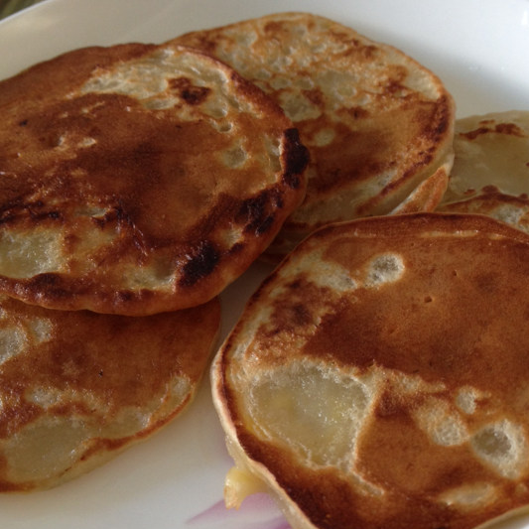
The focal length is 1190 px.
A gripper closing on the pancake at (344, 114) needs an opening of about 7.5 cm.
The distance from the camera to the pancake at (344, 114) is 33.8 cm.
